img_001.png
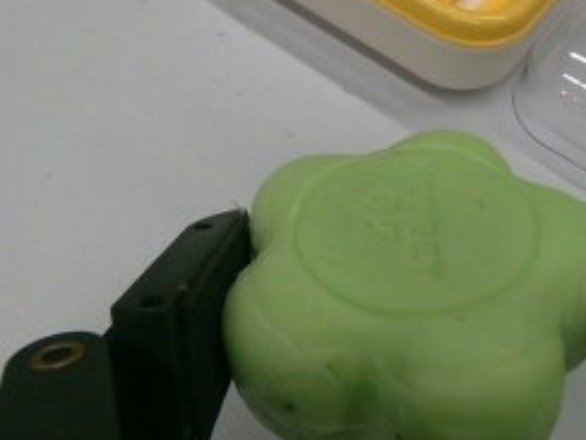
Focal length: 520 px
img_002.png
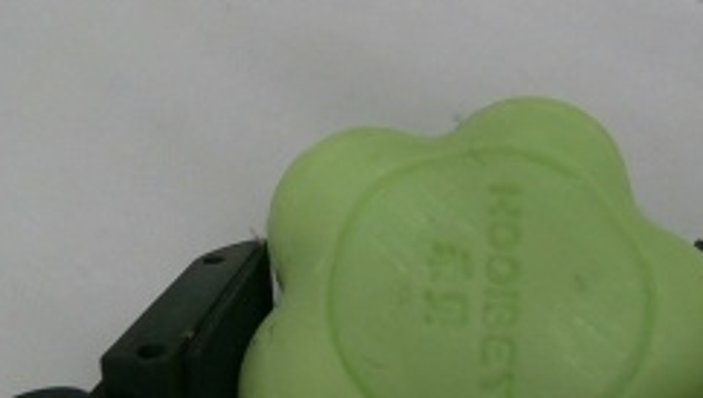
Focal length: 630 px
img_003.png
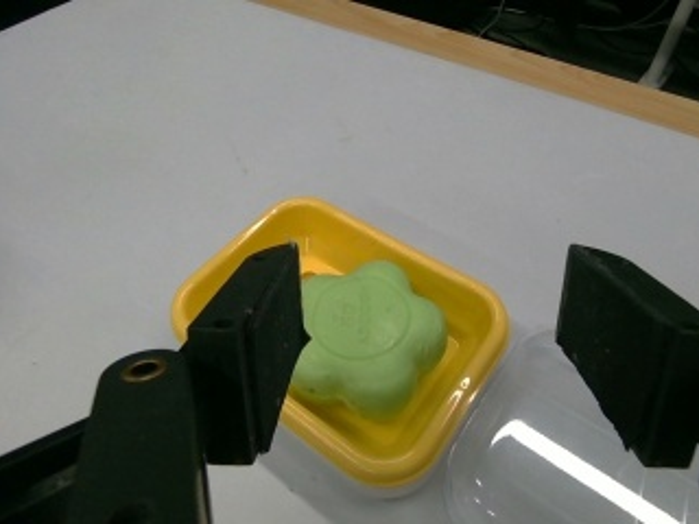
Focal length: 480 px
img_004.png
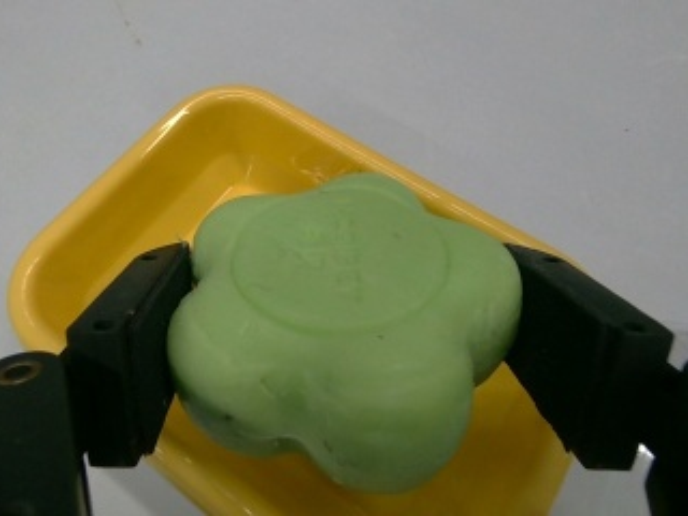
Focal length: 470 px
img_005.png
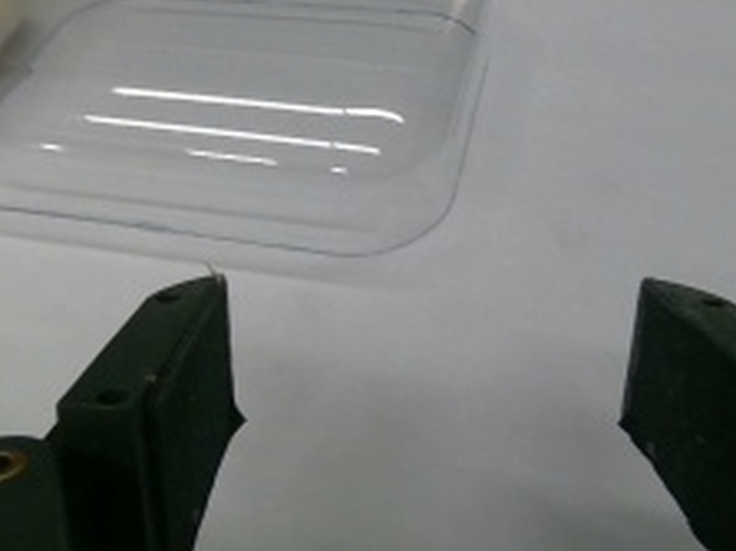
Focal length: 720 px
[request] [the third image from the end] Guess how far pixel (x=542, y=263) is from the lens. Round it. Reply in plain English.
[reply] Along the camera's viewing axis, pixel (x=542, y=263) is 25 centimeters out.
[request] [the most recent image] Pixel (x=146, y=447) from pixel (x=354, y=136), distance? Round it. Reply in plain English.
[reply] The estimated distance from pixel (x=354, y=136) to pixel (x=146, y=447) is 12 centimeters.
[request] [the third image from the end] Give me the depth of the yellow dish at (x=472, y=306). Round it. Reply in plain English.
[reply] The scene depth at the yellow dish at (x=472, y=306) is 20 centimeters.
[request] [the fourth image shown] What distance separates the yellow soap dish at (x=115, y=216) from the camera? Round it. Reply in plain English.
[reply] The yellow soap dish at (x=115, y=216) is at a depth of 12 centimeters.
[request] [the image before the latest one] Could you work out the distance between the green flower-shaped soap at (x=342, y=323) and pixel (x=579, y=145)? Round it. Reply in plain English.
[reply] The actual distance between the green flower-shaped soap at (x=342, y=323) and pixel (x=579, y=145) is close to 15 centimeters.
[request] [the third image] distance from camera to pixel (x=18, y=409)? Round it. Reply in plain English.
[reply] Pixel (x=18, y=409) has a depth from the camera of 23 centimeters.
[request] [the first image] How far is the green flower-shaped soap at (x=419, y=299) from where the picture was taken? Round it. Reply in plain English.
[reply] The green flower-shaped soap at (x=419, y=299) appears at a camera distance of 7 centimeters.
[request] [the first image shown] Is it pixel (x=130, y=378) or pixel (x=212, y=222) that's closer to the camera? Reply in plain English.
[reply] Of pixel (x=130, y=378) and pixel (x=212, y=222), the one in front from the camera's view is pixel (x=130, y=378).
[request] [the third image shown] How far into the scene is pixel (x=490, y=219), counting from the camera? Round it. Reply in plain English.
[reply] Measured from the camera, pixel (x=490, y=219) is 27 centimeters away.
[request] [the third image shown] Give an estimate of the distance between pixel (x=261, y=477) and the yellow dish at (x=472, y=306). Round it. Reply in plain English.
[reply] The distance of pixel (x=261, y=477) from the yellow dish at (x=472, y=306) is about 11 centimeters.
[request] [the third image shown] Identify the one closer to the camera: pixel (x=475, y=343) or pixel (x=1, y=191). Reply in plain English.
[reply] Of pixel (x=475, y=343) and pixel (x=1, y=191), the lower depth value goes to pixel (x=475, y=343).
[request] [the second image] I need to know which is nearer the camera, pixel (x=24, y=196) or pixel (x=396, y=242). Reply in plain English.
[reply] Of the two, pixel (x=24, y=196) and pixel (x=396, y=242), the one nearest the camera is pixel (x=396, y=242).
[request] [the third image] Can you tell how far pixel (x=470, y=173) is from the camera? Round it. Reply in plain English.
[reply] Along the camera's viewing axis, pixel (x=470, y=173) is 29 centimeters out.
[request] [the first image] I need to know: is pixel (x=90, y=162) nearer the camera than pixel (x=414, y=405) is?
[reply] No
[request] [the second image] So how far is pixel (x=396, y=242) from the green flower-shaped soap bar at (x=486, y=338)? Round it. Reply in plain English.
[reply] A straight line from pixel (x=396, y=242) to the green flower-shaped soap bar at (x=486, y=338) would be 2 centimeters long.
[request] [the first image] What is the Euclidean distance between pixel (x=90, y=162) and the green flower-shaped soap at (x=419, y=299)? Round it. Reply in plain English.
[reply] Taking depth into account, pixel (x=90, y=162) and the green flower-shaped soap at (x=419, y=299) are 14 centimeters apart.
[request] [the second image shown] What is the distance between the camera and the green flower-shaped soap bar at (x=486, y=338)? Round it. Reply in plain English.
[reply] Along the camera's viewing axis, the green flower-shaped soap bar at (x=486, y=338) is 6 centimeters out.
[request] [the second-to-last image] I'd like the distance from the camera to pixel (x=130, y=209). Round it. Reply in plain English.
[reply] Pixel (x=130, y=209) sits 13 centimeters from the camera.
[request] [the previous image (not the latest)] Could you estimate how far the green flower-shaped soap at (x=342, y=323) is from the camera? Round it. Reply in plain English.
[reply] The green flower-shaped soap at (x=342, y=323) sits 7 centimeters from the camera.
